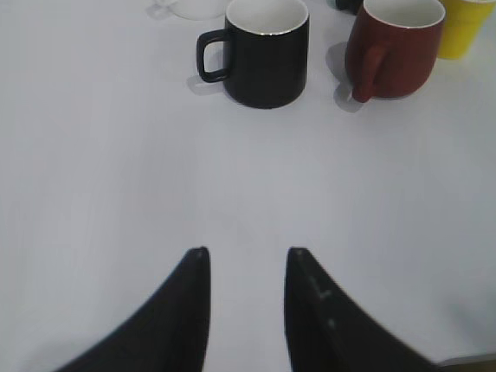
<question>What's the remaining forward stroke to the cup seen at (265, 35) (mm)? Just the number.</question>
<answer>297</answer>
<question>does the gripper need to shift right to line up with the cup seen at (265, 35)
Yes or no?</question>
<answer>yes</answer>
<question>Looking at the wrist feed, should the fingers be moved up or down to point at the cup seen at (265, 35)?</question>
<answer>up</answer>
